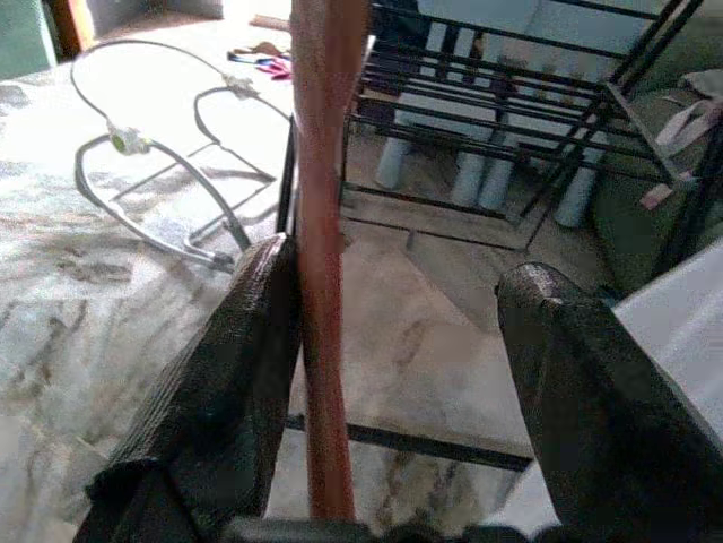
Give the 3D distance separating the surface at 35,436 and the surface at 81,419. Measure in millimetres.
70 millimetres

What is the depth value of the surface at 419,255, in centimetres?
125.2 centimetres

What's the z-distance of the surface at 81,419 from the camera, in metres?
0.820 metres

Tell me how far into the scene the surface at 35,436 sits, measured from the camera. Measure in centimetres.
79.0 centimetres

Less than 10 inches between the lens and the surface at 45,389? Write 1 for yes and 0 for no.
0

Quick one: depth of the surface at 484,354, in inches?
41.1 inches

